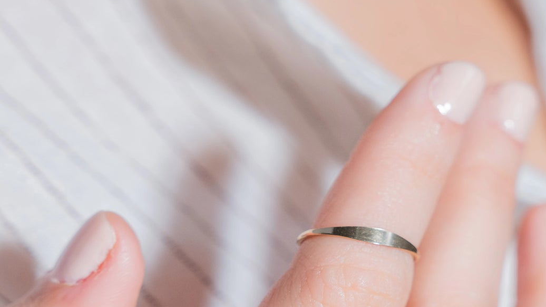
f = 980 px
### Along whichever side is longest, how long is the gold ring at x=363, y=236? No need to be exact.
2 centimeters.

